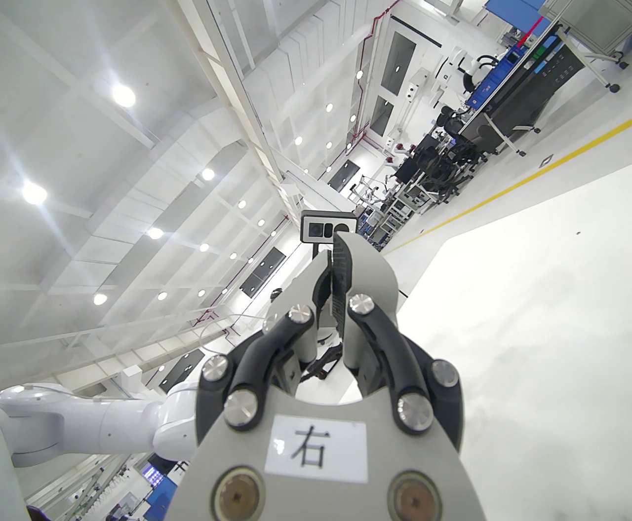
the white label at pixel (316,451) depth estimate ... 0.05 m
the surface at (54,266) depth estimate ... 3.06 m
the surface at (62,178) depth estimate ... 2.59 m
